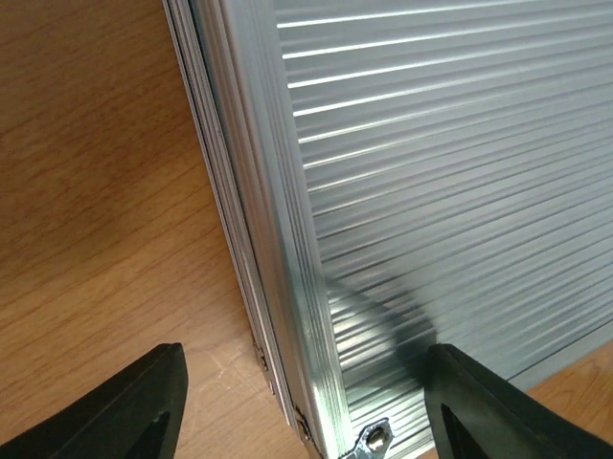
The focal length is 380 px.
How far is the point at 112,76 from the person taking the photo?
108mm

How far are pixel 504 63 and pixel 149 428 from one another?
0.112 m

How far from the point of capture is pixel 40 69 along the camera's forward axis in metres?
0.101

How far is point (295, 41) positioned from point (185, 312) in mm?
98

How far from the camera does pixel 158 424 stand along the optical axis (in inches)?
3.16

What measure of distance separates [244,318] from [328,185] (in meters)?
0.083

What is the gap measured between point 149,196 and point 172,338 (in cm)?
5.1

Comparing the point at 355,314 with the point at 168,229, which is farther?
the point at 168,229

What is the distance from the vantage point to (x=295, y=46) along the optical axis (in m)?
0.067

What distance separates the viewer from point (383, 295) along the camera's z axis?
0.084 metres

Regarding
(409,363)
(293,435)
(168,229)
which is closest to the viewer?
(409,363)

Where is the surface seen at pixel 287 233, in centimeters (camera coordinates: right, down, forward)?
(-0.3, 0.0, 7.2)

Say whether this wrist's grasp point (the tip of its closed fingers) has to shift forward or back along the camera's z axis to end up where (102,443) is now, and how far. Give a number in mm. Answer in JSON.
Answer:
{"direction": "back", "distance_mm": 37}

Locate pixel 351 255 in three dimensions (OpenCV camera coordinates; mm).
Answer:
(10, 5, 79)

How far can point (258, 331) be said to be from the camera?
0.125 metres

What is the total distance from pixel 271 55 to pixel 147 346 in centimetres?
10.6

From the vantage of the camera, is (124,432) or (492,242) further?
(492,242)

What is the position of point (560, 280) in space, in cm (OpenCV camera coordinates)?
(7.5, 1.4, 10.8)

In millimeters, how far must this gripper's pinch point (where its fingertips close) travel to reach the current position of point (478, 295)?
48

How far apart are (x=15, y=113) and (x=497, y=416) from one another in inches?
5.24

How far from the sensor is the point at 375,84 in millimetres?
74

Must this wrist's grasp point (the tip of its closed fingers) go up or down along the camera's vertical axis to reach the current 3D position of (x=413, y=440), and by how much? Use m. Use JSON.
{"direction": "down", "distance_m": 0.021}

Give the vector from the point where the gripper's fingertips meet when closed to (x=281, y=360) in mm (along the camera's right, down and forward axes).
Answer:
(-7, 1, 6)

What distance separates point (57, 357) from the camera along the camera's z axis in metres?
0.118

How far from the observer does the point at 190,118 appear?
0.118 m

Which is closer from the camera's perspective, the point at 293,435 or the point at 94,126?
the point at 94,126

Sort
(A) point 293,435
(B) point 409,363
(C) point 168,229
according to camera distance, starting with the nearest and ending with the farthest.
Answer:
(B) point 409,363, (C) point 168,229, (A) point 293,435
